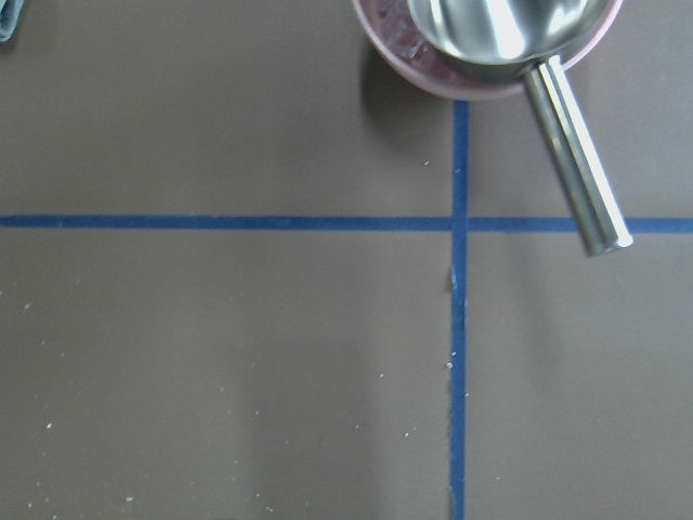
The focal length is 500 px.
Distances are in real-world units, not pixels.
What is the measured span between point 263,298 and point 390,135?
0.469ft

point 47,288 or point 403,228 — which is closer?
point 403,228

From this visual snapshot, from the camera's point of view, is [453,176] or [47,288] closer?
[453,176]

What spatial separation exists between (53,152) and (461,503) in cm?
38.4

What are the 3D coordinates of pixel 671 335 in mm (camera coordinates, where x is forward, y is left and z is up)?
(323, -209, -50)

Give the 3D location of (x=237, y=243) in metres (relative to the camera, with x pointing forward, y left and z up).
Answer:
(0.355, 0.078, 0.011)

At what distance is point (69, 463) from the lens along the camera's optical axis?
0.367m

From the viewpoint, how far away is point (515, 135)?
0.335 meters

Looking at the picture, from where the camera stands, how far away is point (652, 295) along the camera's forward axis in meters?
0.324

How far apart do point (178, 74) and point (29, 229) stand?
0.160 m

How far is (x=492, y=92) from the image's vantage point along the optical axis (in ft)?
0.903

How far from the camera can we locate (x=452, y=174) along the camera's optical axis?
0.339 m

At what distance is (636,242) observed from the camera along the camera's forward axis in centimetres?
32.6

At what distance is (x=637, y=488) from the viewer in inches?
12.75

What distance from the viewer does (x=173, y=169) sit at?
36.0cm

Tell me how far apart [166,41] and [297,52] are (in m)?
0.097

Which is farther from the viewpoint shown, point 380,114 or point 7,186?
point 7,186

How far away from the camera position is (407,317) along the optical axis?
1.118 feet

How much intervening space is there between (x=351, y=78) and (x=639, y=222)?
0.702 feet

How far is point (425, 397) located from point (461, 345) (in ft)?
0.142

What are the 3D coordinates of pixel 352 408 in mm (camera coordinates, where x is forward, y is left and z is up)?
(345, -3, -104)
